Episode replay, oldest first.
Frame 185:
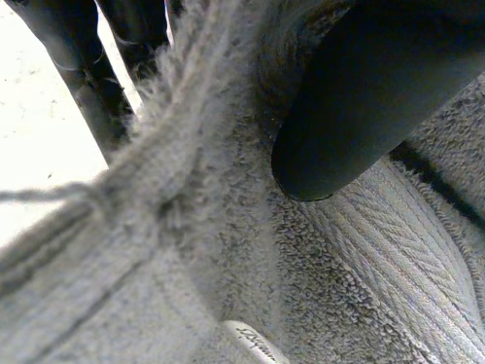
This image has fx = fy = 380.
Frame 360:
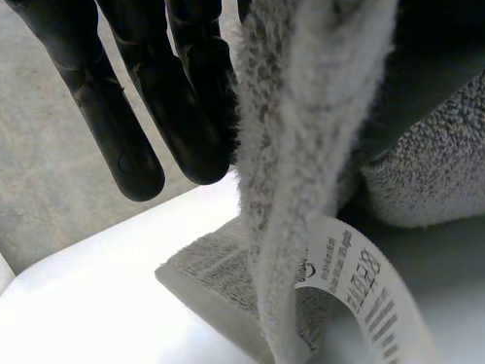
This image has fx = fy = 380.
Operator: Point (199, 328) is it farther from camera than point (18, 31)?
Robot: No.
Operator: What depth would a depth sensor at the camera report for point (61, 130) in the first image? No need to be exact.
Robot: Roughly 634 millimeters.
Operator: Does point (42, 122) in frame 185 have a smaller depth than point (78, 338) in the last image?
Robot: No.
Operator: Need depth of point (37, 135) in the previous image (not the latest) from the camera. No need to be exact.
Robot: Roughly 619 millimeters.
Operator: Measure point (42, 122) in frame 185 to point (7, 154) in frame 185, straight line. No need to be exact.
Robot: Roughly 73 millimeters.
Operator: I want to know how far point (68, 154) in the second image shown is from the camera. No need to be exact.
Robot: Roughly 607 millimeters.
